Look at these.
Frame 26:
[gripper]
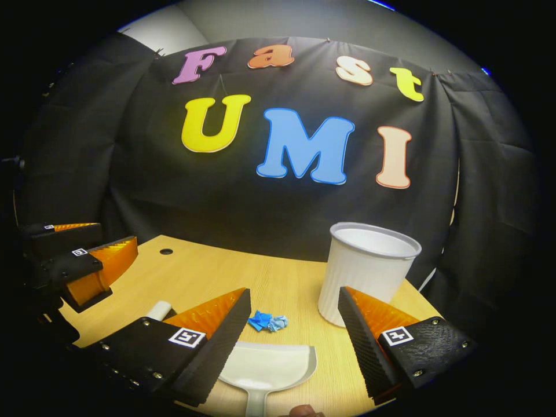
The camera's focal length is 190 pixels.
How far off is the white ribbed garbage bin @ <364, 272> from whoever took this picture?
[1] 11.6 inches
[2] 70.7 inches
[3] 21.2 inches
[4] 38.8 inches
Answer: 1
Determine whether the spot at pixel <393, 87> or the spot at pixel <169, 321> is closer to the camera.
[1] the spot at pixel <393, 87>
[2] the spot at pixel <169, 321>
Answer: 2
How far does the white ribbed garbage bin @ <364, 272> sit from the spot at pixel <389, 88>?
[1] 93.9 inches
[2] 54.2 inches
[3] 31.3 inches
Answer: 3
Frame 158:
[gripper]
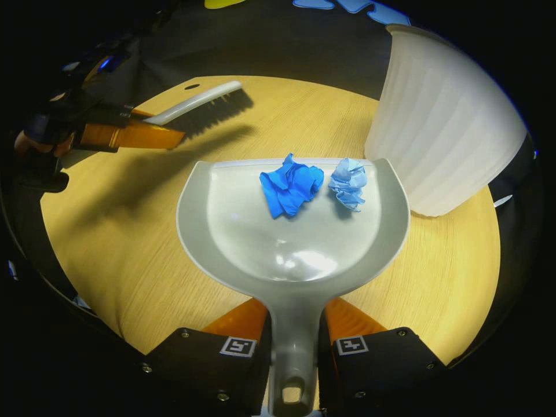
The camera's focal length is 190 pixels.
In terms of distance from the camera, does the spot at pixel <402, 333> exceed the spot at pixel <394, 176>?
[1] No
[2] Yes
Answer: 1
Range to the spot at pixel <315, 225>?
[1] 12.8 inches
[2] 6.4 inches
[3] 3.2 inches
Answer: 2
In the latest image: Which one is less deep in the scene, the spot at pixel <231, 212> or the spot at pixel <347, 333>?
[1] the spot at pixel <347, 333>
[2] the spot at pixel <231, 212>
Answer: 1
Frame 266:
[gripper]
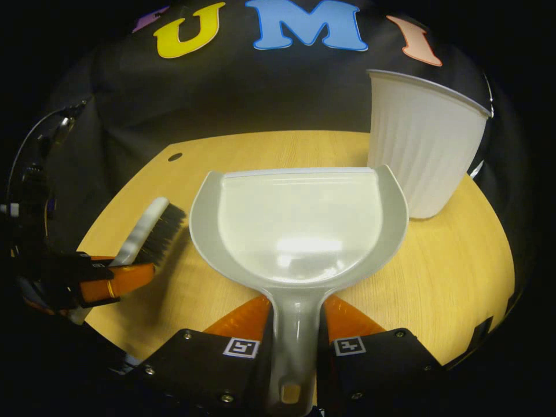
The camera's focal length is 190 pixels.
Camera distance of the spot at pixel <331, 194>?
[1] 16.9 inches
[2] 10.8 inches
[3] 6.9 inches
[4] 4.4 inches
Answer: 3
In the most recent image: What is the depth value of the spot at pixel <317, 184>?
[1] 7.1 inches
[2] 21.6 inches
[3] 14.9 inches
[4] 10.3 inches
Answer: 1
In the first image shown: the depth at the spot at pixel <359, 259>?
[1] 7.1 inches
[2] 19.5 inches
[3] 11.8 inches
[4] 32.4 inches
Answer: 3
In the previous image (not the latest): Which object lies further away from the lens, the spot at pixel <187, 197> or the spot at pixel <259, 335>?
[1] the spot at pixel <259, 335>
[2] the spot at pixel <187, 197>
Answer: 2
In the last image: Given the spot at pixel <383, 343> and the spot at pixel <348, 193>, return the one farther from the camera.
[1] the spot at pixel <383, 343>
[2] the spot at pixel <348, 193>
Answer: 2
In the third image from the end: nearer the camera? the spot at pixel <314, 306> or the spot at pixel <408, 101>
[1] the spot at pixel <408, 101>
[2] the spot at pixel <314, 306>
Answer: 2
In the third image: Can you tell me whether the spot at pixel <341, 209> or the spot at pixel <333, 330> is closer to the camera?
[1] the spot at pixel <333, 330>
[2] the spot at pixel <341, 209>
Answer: 1
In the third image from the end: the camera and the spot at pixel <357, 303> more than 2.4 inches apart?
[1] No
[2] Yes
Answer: 2
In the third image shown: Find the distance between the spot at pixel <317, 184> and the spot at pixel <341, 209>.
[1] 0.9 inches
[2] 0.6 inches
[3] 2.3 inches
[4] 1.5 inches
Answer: 4
